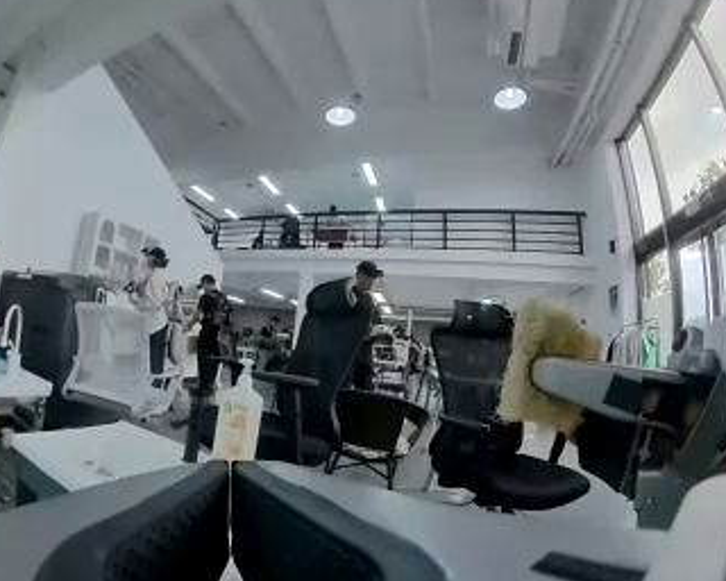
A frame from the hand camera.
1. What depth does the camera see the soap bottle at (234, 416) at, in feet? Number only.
2.5
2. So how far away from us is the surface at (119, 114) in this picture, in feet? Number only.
9.6
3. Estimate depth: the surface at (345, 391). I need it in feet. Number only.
4.8
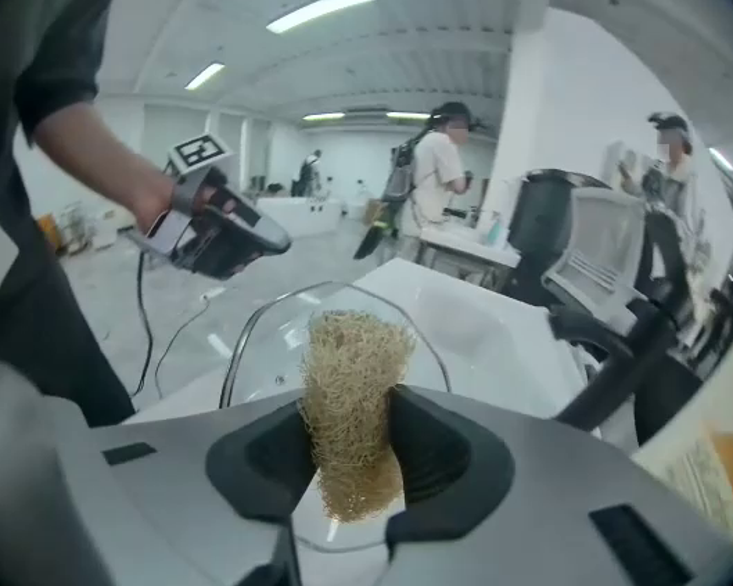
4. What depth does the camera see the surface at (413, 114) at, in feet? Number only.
11.0
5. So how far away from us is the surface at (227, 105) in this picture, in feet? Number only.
11.0
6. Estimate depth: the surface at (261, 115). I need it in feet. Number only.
13.6
